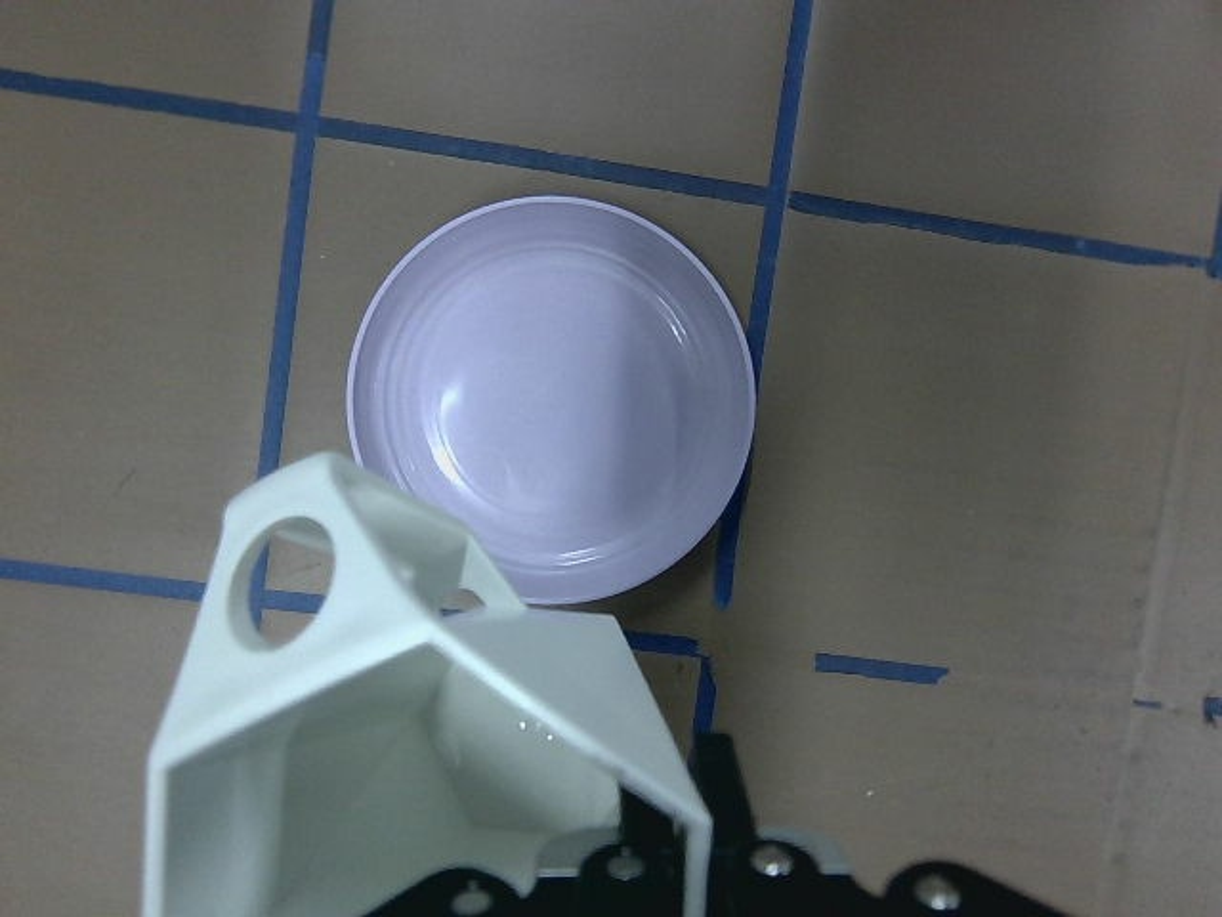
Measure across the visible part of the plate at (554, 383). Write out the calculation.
Actual size ≈ 20.0 cm
Edge pixels: (404, 256), (717, 516)
Size in pixels = √((717 - 404)² + (516 - 256)²) = 407 px
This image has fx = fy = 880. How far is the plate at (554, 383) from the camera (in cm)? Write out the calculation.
Depth = focal length × actual size / size in pixels = 880 × 20.0 / 407 = 43.2 cm
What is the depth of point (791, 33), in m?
0.453
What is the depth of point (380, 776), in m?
0.169
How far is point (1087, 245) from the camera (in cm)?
47.1
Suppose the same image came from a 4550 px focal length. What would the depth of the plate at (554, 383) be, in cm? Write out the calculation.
Depth = focal length × actual size / size in pixels = 4550 × 20.0 / 407 = 223.6 cm
